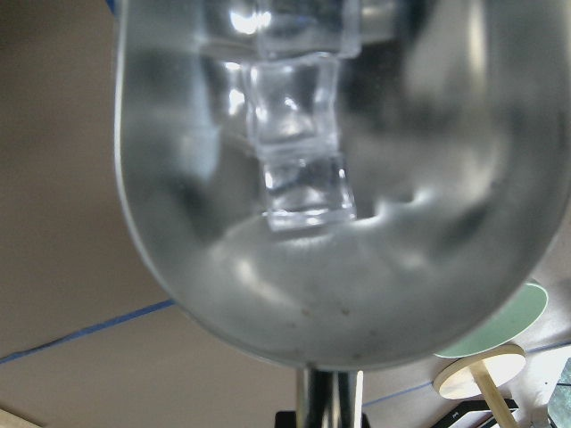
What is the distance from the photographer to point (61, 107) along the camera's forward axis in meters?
0.250

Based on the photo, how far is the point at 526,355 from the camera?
2.188 ft

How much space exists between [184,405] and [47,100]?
17.17 inches

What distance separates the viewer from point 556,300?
1.821ft

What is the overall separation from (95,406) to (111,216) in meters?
0.310

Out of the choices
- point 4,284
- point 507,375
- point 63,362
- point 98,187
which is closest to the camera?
point 98,187

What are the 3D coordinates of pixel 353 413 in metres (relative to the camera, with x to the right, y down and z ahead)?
(0.019, 0.056, 0.116)

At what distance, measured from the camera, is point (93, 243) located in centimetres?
32.7

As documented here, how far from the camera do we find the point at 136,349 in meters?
0.435

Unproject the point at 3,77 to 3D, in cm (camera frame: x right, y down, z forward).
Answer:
(-16.0, -7.7, 23.2)

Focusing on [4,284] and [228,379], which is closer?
[4,284]

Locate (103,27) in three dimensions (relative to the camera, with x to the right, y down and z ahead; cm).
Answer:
(-10.0, -10.2, 22.6)

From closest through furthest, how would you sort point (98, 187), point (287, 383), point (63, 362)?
point (98, 187)
point (63, 362)
point (287, 383)

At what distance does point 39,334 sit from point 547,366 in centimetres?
78.5

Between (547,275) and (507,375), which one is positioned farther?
(507,375)

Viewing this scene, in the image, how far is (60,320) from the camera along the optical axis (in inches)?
14.95

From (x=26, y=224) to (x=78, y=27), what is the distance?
155mm

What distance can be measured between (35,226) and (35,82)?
0.381ft

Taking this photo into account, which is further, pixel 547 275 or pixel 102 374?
pixel 547 275

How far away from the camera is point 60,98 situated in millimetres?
247

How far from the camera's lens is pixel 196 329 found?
43.4 cm

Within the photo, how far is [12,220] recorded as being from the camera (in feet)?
0.973

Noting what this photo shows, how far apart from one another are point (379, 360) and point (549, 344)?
0.610 metres
